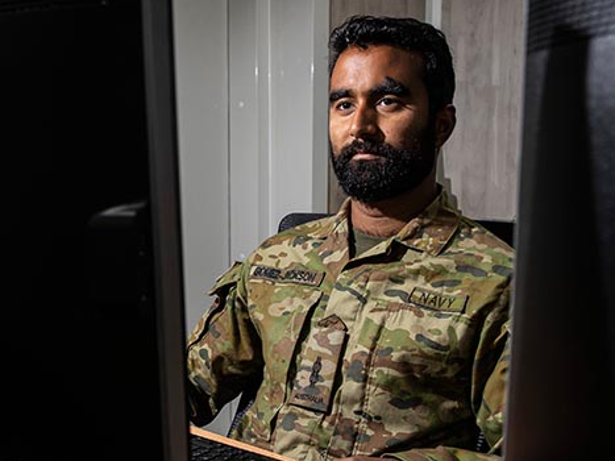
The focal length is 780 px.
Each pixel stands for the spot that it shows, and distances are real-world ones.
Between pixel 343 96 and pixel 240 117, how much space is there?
114 centimetres

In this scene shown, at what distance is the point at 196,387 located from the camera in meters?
1.47

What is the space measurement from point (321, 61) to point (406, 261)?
1221 millimetres

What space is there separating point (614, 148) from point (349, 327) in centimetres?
98

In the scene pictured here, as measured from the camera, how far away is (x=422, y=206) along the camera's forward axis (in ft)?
5.06

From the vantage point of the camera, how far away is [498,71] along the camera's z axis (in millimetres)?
2634

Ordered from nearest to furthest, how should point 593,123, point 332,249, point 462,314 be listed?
point 593,123 < point 462,314 < point 332,249

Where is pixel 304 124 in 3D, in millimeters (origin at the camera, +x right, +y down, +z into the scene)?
(-9, -339, 2512)

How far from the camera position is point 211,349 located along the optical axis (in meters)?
1.49

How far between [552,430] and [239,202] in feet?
7.55

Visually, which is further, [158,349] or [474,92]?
[474,92]

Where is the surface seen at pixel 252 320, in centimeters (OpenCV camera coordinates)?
(-11, 18, 152)

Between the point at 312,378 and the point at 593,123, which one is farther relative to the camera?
the point at 312,378

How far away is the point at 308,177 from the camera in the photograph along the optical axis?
252 cm

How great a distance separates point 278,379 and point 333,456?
0.18 m

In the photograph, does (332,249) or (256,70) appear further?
(256,70)

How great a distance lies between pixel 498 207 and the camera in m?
2.68

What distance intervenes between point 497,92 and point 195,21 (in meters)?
1.02

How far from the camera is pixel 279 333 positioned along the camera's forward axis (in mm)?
1435

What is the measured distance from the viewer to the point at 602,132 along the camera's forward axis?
42 centimetres

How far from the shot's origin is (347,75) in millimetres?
1550

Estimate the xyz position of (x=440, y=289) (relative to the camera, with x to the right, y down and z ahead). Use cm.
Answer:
(23, 10, 134)

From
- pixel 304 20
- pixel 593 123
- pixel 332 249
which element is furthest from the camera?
pixel 304 20
